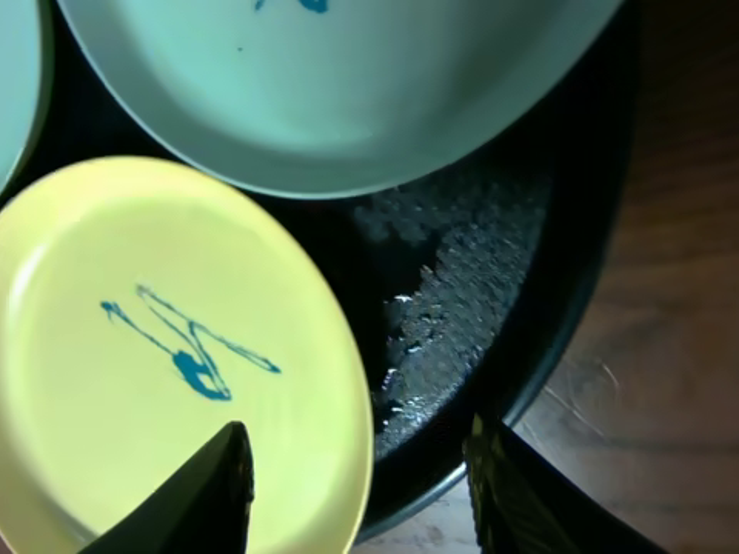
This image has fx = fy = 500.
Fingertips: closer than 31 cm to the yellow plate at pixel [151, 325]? Yes.
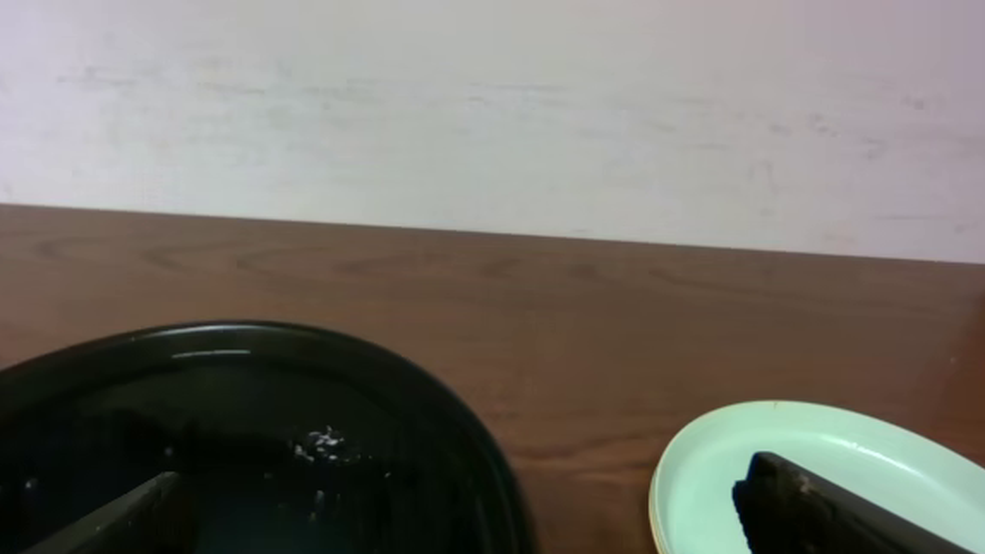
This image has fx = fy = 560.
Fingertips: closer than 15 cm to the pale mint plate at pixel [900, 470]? No.
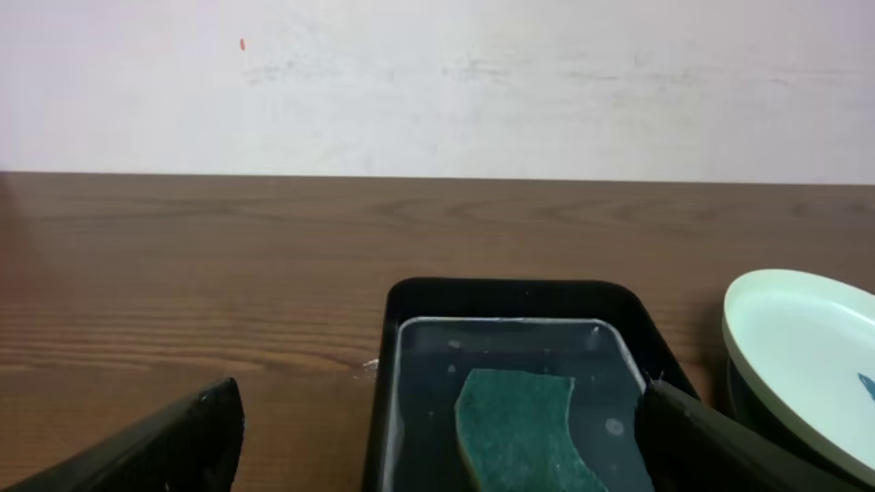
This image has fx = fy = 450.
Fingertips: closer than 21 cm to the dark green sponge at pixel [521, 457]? Yes.
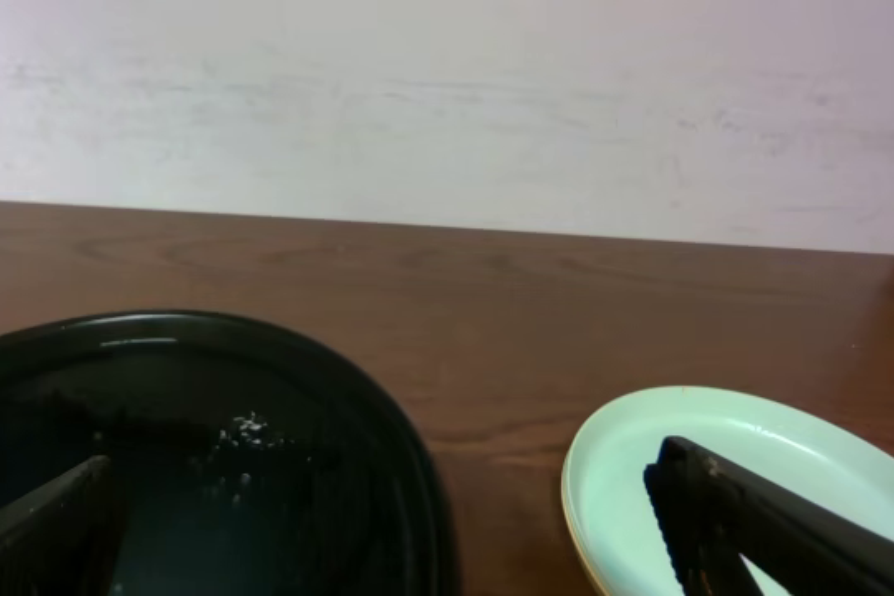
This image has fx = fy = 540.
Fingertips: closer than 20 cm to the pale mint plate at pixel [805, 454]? No.
